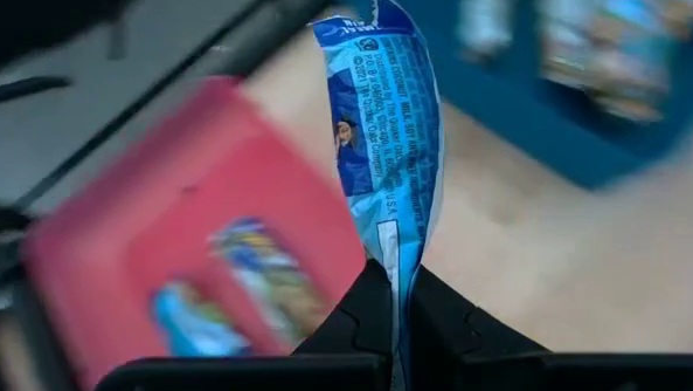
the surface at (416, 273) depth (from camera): 8.9 cm
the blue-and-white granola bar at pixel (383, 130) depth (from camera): 8.7 cm
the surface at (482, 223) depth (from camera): 26.5 cm
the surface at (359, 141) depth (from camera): 8.8 cm
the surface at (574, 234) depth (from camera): 25.1 cm
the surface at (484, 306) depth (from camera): 24.8 cm
